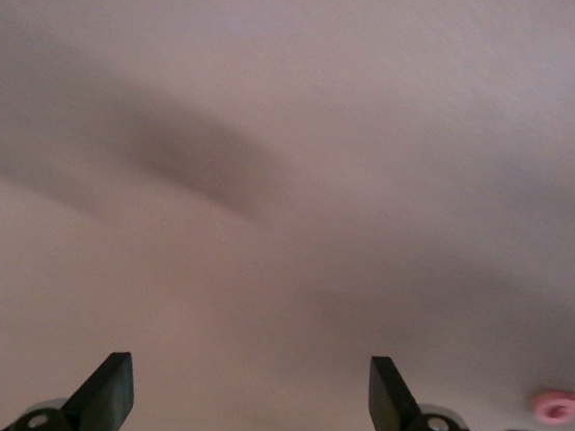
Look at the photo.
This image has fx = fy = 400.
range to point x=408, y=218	25.6 centimetres
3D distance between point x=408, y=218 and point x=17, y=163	24.1 centimetres
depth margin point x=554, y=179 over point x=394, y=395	12.4 centimetres
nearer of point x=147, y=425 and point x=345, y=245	point x=345, y=245
